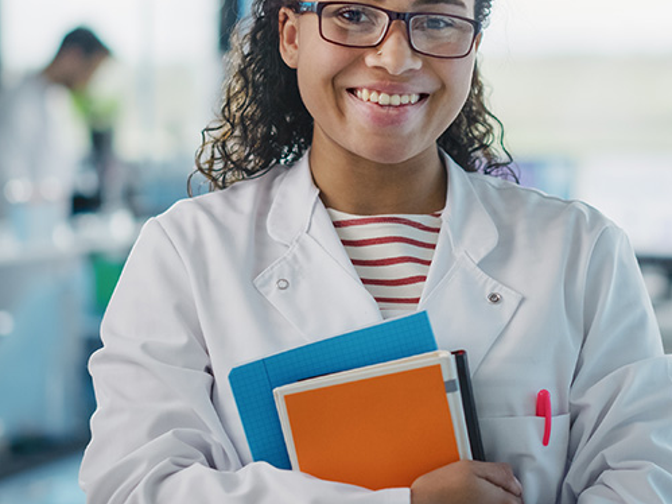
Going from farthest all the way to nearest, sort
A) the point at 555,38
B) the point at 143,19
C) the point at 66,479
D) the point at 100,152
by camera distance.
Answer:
the point at 555,38
the point at 100,152
the point at 143,19
the point at 66,479

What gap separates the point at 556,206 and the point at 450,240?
128 millimetres

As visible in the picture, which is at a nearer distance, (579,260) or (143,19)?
(579,260)

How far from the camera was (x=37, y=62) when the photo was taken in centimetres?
429

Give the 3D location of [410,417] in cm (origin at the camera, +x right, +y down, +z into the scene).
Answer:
(7, 15, 108)

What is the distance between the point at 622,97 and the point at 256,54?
377cm

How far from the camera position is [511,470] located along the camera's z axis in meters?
1.10

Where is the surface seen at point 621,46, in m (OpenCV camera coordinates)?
(1.16, -0.84, 4.84)

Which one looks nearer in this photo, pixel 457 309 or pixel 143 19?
pixel 457 309

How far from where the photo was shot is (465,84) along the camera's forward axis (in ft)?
3.81

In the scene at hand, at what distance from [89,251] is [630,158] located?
201 centimetres

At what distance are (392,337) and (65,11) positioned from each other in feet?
9.65

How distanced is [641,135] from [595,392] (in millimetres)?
3981

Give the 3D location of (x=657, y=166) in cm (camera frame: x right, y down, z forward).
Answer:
(109, -29, 405)

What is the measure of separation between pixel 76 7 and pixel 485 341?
2747mm

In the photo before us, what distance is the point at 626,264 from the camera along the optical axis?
1.21 meters

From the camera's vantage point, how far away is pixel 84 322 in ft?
9.52

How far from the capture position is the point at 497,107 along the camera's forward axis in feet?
4.92

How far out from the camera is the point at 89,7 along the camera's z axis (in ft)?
11.4

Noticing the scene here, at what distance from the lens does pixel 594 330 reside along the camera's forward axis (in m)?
1.16

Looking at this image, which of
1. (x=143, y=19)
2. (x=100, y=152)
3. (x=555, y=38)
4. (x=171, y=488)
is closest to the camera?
(x=171, y=488)

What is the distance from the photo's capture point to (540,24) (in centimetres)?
480

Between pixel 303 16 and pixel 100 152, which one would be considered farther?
pixel 100 152
